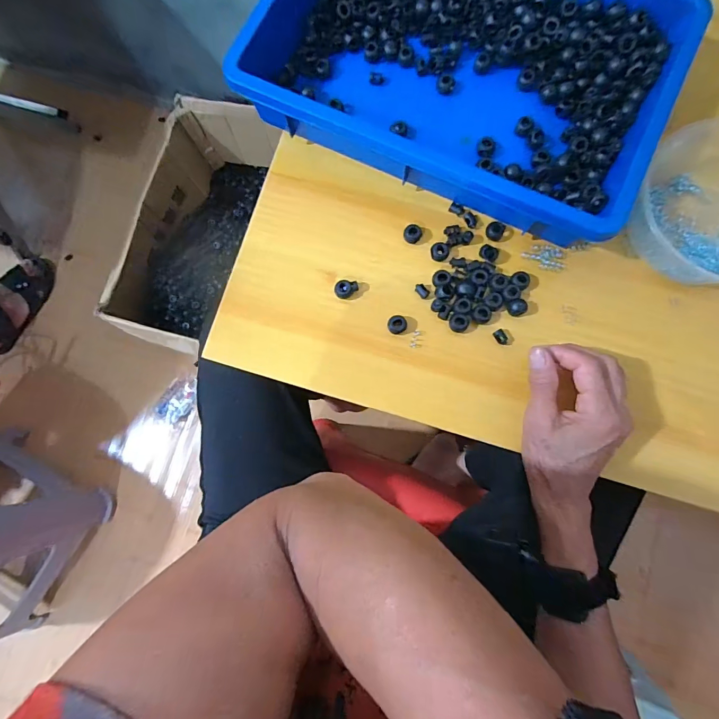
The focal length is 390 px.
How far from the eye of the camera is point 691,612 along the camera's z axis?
0.752 metres

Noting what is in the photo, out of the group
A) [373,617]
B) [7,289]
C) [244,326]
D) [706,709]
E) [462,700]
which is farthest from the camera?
[7,289]

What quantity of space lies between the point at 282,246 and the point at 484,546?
0.331 metres

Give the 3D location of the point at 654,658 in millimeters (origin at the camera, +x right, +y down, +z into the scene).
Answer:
(533, 540, 713)

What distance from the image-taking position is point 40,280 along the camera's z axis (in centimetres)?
85.8

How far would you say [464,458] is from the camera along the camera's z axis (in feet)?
1.966

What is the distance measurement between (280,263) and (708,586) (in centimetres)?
99.2

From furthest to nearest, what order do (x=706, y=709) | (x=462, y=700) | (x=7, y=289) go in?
(x=7, y=289)
(x=706, y=709)
(x=462, y=700)

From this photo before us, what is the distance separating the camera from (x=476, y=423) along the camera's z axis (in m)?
0.343

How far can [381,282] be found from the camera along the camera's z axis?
1.205 feet

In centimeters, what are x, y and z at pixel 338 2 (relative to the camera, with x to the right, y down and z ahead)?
(-2.1, -34.4, 37.9)

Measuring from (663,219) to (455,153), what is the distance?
0.194 m

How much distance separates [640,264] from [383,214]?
0.236 m

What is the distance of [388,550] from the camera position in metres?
0.151

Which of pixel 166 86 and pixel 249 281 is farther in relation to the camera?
pixel 166 86

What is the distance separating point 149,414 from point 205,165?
528 mm

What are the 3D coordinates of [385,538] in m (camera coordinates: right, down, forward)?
(0.010, 0.071, 0.155)

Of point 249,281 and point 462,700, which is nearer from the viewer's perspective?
point 462,700

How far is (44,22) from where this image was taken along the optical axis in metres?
0.801

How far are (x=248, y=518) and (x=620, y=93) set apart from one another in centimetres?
44.6

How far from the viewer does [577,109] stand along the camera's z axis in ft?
1.184

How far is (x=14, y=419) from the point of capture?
80.0cm

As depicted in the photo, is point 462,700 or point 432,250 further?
point 432,250
